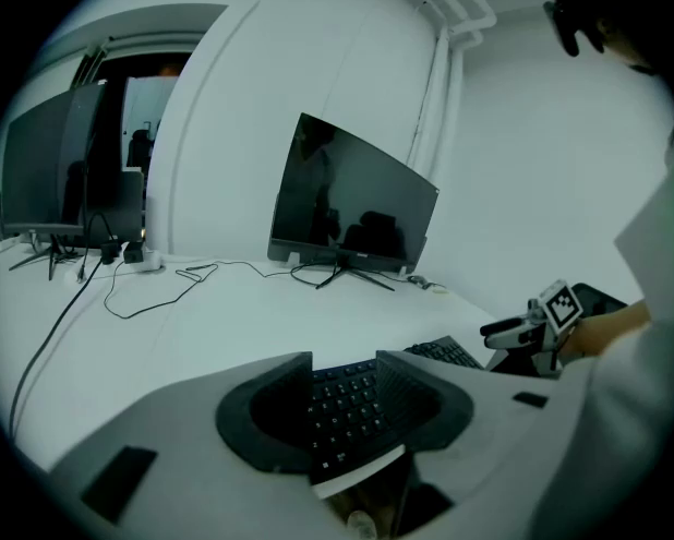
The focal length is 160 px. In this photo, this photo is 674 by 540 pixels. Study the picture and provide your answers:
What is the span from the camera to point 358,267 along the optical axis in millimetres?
710

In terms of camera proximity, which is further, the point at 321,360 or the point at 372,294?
the point at 372,294

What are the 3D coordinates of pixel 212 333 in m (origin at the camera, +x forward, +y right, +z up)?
(0.235, -0.215, -0.109)

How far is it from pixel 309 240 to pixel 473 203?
96.8cm

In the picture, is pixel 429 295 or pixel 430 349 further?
pixel 429 295

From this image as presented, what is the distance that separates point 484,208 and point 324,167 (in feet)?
2.997

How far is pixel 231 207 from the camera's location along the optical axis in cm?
51.2

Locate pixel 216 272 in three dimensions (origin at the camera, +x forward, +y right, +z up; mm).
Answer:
(410, -344, -7)

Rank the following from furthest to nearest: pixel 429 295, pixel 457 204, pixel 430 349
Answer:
pixel 457 204 → pixel 429 295 → pixel 430 349

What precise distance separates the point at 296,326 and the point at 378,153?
0.549 m

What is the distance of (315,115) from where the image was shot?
0.499 m

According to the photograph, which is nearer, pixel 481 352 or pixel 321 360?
pixel 321 360

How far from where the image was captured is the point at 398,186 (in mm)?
523

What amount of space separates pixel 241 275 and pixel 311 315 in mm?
246

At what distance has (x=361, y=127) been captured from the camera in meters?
0.588

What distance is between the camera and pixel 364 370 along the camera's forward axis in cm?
22.0

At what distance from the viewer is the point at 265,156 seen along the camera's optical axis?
49.4cm

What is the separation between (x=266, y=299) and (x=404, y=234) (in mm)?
547

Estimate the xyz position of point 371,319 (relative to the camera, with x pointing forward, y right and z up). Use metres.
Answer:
(0.415, 0.090, -0.129)

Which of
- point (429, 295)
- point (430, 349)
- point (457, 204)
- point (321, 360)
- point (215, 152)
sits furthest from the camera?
point (457, 204)

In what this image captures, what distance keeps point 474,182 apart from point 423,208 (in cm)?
53.8

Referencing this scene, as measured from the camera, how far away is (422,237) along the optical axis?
67.6 centimetres

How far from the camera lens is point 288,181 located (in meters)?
0.389
